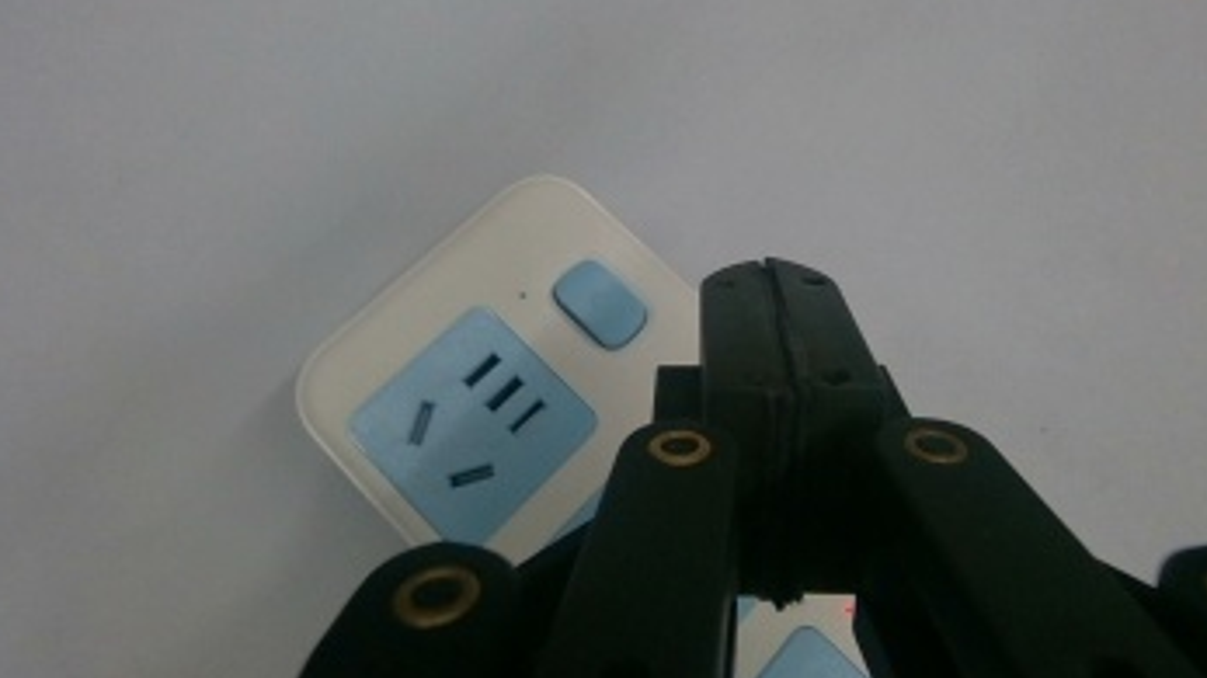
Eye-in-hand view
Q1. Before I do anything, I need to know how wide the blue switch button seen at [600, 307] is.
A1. 0.012m

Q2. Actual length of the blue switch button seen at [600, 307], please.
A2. 0.019m

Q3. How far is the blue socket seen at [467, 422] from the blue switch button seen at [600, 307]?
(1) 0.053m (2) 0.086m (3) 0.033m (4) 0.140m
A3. (3) 0.033m

